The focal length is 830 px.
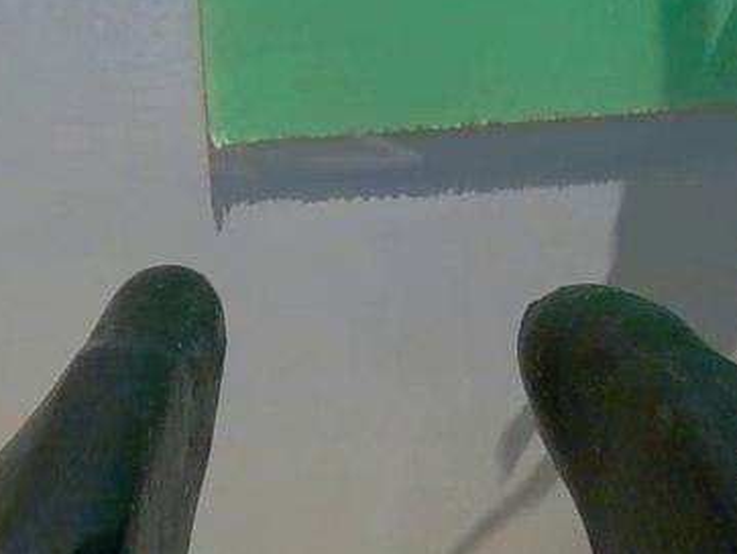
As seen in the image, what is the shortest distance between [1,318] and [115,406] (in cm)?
28.4

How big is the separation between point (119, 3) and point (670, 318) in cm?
20.7

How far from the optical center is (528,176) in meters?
0.335

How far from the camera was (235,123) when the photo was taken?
270mm

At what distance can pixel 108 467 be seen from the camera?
0.207ft

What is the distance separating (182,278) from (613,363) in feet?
0.162

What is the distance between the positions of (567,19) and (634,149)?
0.280 feet

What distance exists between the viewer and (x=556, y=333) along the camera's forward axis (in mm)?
98

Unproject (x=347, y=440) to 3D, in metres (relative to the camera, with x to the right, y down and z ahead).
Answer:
(-0.012, 0.087, 0.445)

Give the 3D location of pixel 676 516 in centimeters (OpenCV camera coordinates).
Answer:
(2.5, 2.0, 7.0)

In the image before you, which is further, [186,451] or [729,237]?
[729,237]

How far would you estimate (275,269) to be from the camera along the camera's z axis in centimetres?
33.8

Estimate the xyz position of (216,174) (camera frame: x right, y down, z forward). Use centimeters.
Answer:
(-5.5, -3.7, 29.6)

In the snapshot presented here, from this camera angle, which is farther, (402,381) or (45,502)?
(402,381)

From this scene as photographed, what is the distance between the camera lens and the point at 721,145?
0.350m

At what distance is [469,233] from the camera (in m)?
0.351

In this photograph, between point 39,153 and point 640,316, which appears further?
point 39,153

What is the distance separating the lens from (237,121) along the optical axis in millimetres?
270

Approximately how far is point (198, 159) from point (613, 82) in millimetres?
149

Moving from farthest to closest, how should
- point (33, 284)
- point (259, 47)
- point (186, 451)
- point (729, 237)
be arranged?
point (729, 237) → point (33, 284) → point (259, 47) → point (186, 451)

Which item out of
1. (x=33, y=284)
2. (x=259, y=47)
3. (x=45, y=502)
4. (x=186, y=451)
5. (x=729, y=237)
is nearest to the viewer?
(x=45, y=502)

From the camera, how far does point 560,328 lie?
0.319ft

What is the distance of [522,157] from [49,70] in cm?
17.6
